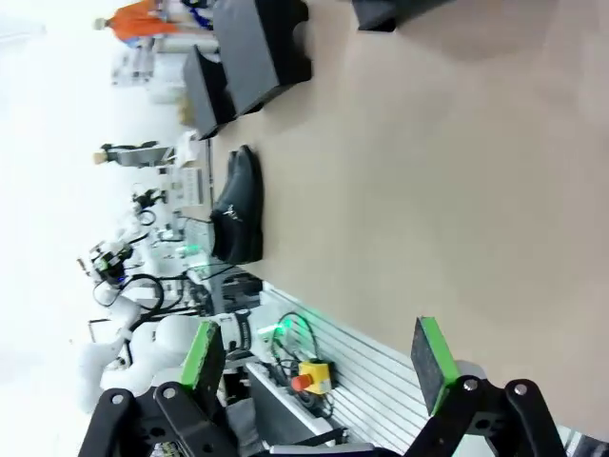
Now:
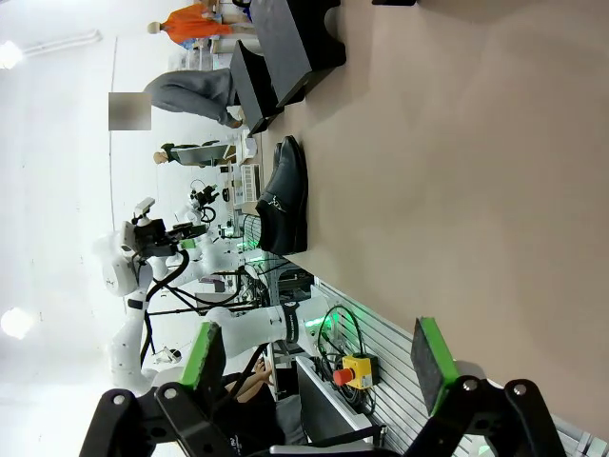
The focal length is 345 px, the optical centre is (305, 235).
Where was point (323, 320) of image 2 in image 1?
[275, 327]
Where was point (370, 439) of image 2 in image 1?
[333, 442]
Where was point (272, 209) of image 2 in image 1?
[228, 219]
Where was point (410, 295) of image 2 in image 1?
[378, 307]
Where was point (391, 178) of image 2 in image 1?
[359, 196]
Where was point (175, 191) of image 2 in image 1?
[113, 193]
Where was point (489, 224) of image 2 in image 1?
[460, 245]
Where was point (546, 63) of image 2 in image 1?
[526, 106]
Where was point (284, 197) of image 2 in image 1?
[241, 206]
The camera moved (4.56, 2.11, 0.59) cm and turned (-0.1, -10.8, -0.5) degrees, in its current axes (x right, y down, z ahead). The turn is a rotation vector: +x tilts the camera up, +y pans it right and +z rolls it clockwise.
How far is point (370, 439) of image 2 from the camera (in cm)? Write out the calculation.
In image 1: (333, 442)
Lens distortion: too large to triangulate
Estimated depth ≈ 72.6 cm
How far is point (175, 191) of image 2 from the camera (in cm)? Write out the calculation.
In image 1: (113, 193)
Lens distortion: too large to triangulate
Estimated depth ≈ 501.4 cm
